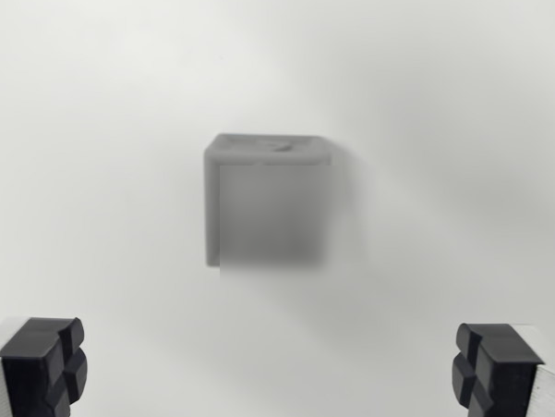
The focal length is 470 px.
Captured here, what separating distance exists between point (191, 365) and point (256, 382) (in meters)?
0.04

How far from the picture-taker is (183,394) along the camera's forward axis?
29.6 cm

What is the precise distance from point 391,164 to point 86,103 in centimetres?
16.5

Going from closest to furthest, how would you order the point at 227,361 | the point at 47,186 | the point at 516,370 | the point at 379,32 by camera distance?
the point at 516,370 < the point at 379,32 < the point at 47,186 < the point at 227,361

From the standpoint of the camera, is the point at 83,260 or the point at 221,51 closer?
the point at 221,51

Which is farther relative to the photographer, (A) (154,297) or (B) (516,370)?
(A) (154,297)

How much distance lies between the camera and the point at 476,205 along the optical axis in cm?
26.1

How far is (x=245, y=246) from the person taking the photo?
209 mm

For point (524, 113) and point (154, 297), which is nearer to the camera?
point (524, 113)

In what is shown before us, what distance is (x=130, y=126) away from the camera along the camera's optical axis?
250mm

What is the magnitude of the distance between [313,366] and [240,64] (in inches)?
7.22

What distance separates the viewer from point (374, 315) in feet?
0.92

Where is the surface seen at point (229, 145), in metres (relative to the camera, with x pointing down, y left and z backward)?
(-0.030, 0.023, -0.227)

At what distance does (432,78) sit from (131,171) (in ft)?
0.55

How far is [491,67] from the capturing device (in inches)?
9.51

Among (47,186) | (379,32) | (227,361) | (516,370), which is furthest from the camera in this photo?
(227,361)

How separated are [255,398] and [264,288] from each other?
77 mm

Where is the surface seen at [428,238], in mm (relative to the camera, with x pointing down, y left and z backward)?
(17, -86, -267)

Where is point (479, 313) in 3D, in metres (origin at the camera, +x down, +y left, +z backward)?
(0.063, -0.121, -0.280)

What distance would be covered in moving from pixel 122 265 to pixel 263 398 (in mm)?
121

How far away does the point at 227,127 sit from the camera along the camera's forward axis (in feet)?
0.82

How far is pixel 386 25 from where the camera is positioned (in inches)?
9.30

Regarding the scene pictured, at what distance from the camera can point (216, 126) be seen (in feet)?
0.82
